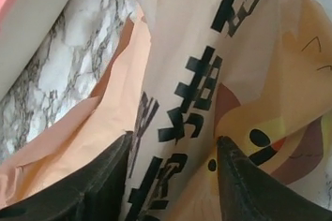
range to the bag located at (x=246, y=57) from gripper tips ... 5 centimeters.
